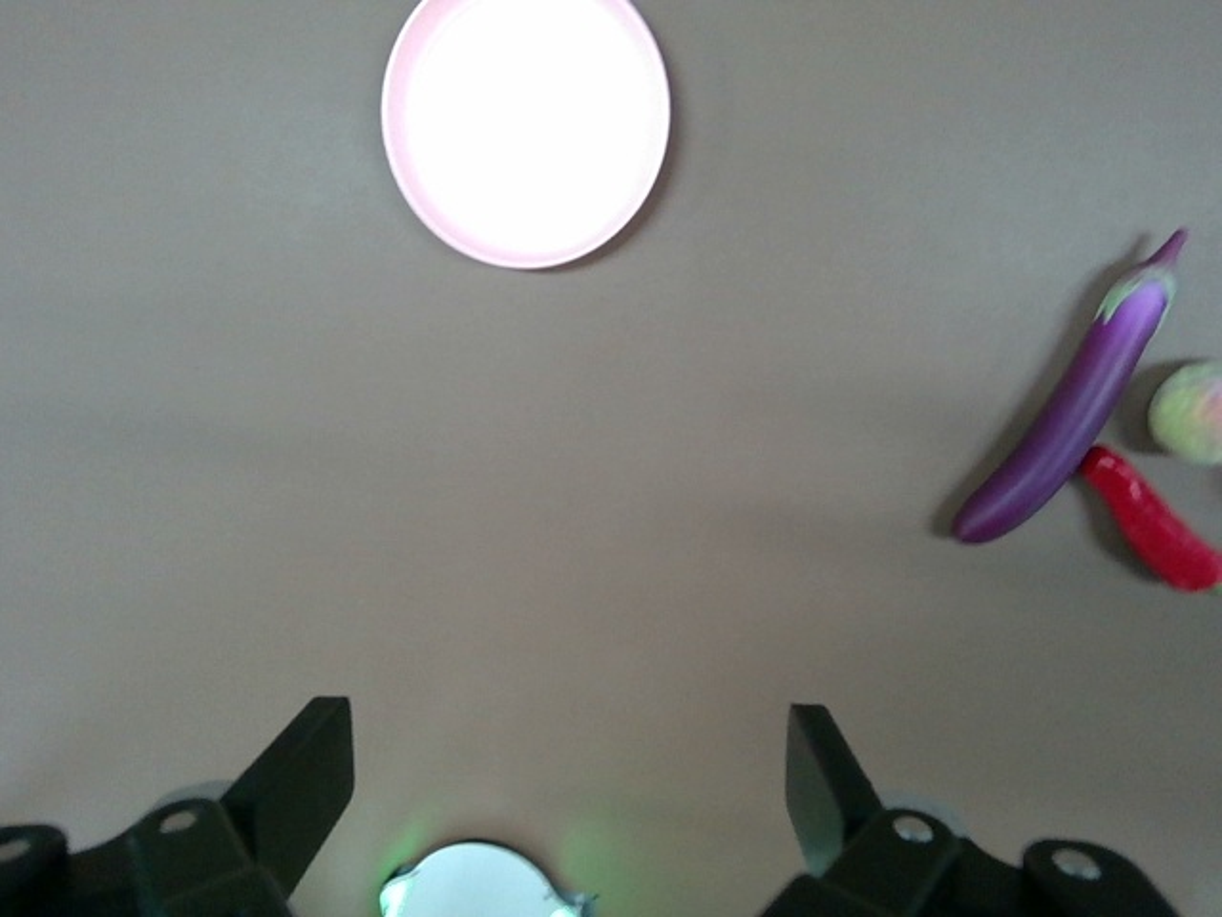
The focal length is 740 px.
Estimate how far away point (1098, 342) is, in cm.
50.6
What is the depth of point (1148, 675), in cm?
59.2
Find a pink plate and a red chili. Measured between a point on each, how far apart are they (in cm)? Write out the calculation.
Pink plate: at (524, 106), depth: about 51.7 cm
Red chili: at (1165, 543), depth: about 53.0 cm
Gap across the image: about 55.5 cm
Depth gap = 53.0 - 51.7 = 1.3 cm
Distance = sqrt(gap across the image^2 + depth gap^2) = sqrt(55.5^2 + 1.3^2) = 55.5 cm
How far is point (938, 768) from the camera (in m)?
0.630
